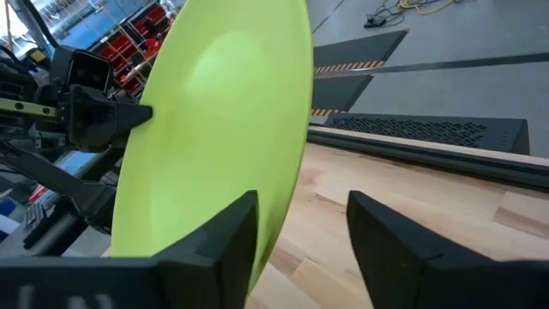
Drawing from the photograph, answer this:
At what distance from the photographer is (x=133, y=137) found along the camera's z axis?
26.6 centimetres

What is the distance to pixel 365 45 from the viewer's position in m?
2.745

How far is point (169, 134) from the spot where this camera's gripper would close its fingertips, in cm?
16.9

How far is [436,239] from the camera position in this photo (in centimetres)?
6.8

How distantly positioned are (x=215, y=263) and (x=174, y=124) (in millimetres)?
200

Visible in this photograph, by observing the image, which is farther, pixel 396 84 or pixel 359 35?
pixel 359 35

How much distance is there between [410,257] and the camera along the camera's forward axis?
6.4 cm

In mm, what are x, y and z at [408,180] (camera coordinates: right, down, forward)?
(183, 32, 386)

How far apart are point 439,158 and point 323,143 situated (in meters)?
0.223

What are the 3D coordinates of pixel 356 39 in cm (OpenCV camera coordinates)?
(84.5, -124.1, 294.2)

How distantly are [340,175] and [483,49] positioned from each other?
78.24 inches

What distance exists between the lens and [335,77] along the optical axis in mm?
2649

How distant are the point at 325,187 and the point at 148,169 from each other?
0.969 feet

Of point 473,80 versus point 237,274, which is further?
point 473,80

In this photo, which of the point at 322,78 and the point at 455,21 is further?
the point at 322,78

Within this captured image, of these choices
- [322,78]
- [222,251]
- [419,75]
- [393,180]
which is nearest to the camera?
[222,251]

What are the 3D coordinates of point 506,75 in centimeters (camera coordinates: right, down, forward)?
(131.1, -46.5, 157.8)

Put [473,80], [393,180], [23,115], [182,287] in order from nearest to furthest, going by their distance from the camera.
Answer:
[182,287], [23,115], [393,180], [473,80]

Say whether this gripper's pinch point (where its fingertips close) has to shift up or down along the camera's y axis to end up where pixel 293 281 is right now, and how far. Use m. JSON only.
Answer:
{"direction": "down", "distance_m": 0.149}

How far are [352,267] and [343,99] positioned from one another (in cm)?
212.4

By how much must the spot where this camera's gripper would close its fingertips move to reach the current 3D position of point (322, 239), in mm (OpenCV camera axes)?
(55, 98, 289)

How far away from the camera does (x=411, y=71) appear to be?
81.83 inches

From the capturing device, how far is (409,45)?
7.597ft

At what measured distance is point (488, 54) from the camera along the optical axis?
5.788 ft

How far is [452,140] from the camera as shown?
73.5 cm

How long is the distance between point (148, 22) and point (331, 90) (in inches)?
130.06

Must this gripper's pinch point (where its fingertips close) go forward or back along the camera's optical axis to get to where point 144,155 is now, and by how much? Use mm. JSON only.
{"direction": "forward", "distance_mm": 141}
